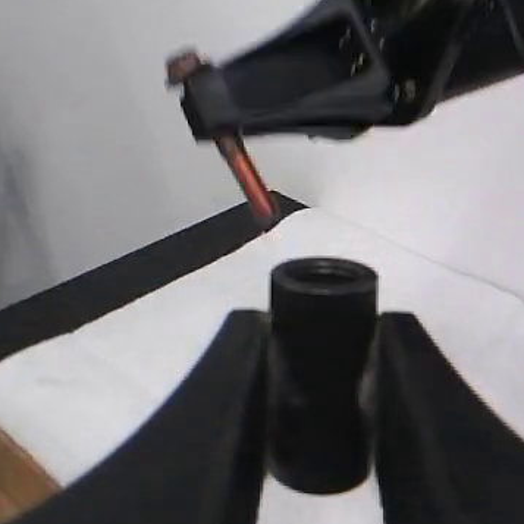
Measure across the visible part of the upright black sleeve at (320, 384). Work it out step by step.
True size ~ 3.4 cm
Edges: (317, 493), (325, 257)
Apparent size = sqrt((325 - 317)**2 + (493 - 257)**2) = 236 px
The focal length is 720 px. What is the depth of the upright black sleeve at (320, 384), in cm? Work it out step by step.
Distance = focal length * true size / apparent size = 720 * 3.4 / 236 = 10.4 cm
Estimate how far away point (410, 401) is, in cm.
8.8
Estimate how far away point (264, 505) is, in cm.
51.1
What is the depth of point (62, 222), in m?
1.258
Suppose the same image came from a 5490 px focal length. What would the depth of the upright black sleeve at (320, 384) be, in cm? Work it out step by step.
Distance = focal length * true size / apparent size = 5490 * 3.4 / 236 = 79.1 cm
